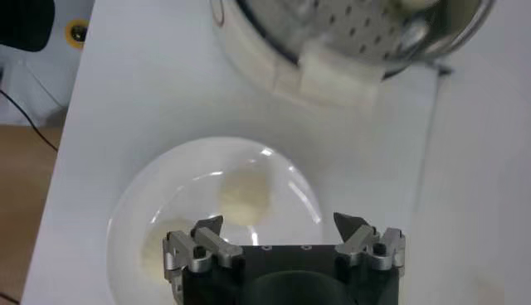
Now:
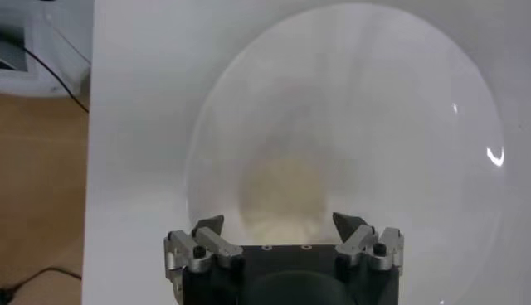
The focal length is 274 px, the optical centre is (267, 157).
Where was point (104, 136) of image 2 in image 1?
[57, 200]
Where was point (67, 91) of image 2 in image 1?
[31, 124]
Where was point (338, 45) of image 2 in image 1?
[217, 158]
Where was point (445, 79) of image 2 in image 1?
[285, 183]
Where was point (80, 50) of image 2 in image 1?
[51, 93]
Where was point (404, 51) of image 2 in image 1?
[259, 165]
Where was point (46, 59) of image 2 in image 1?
[18, 97]
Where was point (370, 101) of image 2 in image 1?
[238, 191]
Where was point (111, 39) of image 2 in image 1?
[73, 142]
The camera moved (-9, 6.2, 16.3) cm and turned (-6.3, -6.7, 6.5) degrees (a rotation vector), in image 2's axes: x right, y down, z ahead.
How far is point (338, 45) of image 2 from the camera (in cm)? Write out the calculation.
In image 1: (217, 158)
Lens distortion: small
Without the rotation = (217, 158) rotated by (6.3, 6.7, -6.5) degrees = (248, 132)
Shift in x = 248 - 338 = -90 px
Pixels from centre = 248 - 267 = -19 px
Depth = (focal length × move right - pixels from centre × move ahead) / shift = (274 × (-9) - (-19) × 16.3) / (-90) = (-2466 - (-309.7)) / (-90) = -2156.3 / (-90) = 24.0 cm
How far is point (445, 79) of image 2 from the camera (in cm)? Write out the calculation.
In image 1: (285, 183)
Lens distortion: small
Without the rotation = (285, 183) rotated by (6.3, 6.7, -6.5) degrees = (319, 149)
Shift in x = 319 - 445 = -126 px
Pixels from centre = 319 - 267 = 52 px
Depth = (focal length × move right - pixels from centre × move ahead) / shift = (274 × (-9) - 52 × 16.3) / (-126) = (-2466 - 847.6) / (-126) = -3313.6 / (-126) = 26.3 cm
